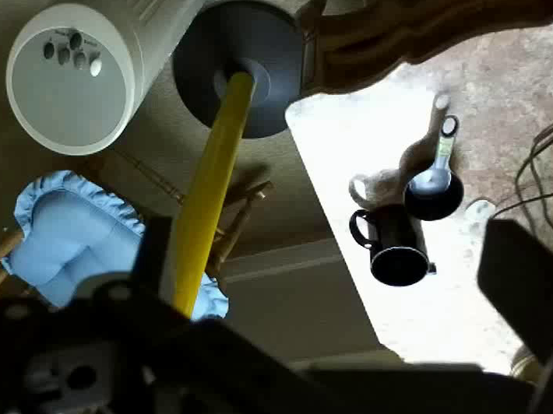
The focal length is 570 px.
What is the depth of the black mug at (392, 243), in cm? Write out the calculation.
True size ≈ 12.0 cm
Opposite edges: (375, 209), (413, 283)
Size in pixels = √((413 - 375)² + (283 - 209)²) = 83 px
Distance from the camera = focal length · true size / size in pixels = 570 · 12.0 / 83 = 82.4 cm
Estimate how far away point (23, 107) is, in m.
0.646
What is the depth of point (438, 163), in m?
0.770
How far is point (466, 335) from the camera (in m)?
1.010
